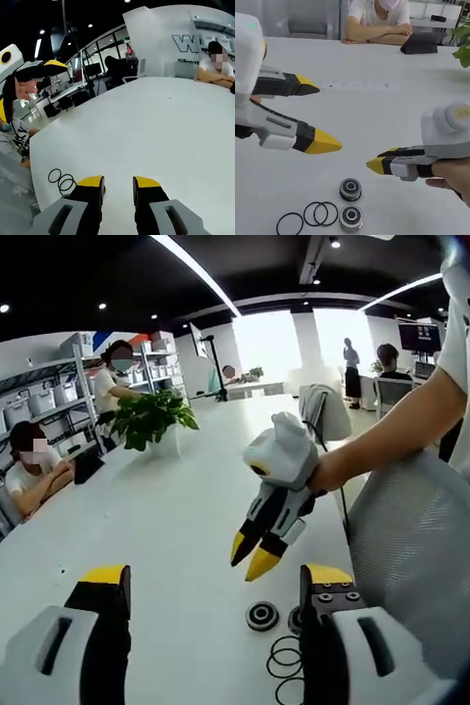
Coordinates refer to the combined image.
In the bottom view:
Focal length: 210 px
Between the wheel seen at (261, 616) and the point at (84, 423), the distance is 122.1 in.
Measured from the camera, the wheel seen at (261, 616) is 8.5 in away.
The depth of the point at (84, 423) is 90.4 in.
From the point at (83, 566) to the point at (187, 597) it is 10.8 in.
The straight-line distance between the point at (166, 333) and the point at (178, 465) is 185.9 in.
The point at (166, 333) sits 154.5 in from the camera.
